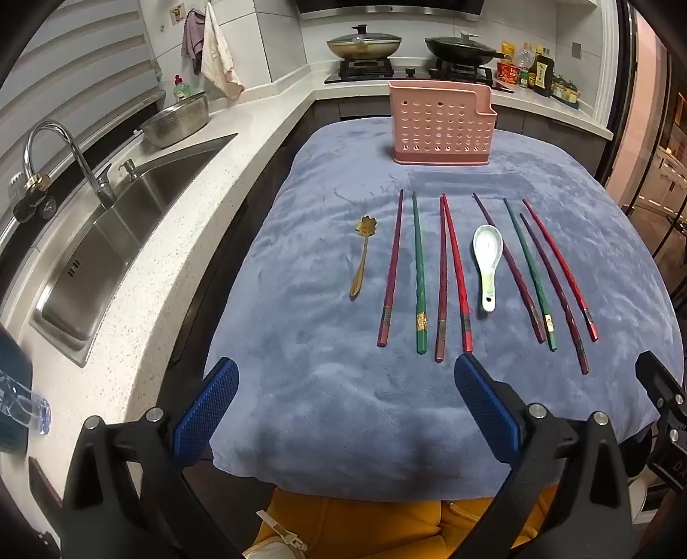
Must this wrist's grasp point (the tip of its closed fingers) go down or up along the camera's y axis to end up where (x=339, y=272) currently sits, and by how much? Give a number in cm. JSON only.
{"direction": "up", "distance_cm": 4.2}

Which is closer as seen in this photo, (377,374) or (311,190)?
(377,374)

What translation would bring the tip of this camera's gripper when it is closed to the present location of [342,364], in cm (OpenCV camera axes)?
(-0.1, 4.2, 9.7)

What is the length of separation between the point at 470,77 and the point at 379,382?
1.210 metres

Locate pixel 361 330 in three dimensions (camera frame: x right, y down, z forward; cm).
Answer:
(1.7, 4.9, 24.5)

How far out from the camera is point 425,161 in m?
0.423

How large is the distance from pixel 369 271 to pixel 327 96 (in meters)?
0.790

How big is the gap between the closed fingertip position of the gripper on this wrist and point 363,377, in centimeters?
10.1

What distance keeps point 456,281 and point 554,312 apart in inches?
4.85

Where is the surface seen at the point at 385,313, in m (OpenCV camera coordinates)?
(0.040, 0.033, 0.251)

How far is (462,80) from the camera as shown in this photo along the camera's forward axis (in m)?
0.756

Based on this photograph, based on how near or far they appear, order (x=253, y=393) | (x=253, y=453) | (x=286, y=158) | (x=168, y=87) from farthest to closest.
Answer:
(x=168, y=87) → (x=286, y=158) → (x=253, y=393) → (x=253, y=453)

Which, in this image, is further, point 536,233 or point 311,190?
point 311,190

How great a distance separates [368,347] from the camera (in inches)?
9.23

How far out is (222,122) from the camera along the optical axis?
0.645 m

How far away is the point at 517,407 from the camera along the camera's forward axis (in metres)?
0.066

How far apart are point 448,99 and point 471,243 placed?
0.784ft

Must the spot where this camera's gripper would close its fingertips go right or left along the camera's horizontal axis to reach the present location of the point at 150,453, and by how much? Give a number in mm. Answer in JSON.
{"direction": "left", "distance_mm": 54}

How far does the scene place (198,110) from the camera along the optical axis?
1.983ft

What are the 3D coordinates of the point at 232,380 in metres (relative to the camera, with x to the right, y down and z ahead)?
(-0.050, 0.045, 0.105)

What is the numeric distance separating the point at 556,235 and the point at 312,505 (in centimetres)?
45.1

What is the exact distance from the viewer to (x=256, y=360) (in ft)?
0.786

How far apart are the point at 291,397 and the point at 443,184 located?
36.2cm

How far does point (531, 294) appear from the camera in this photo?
239mm

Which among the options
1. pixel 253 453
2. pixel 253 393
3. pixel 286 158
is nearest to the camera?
pixel 253 453

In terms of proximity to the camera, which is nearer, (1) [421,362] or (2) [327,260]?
(1) [421,362]

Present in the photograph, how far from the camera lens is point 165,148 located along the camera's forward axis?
62.6cm
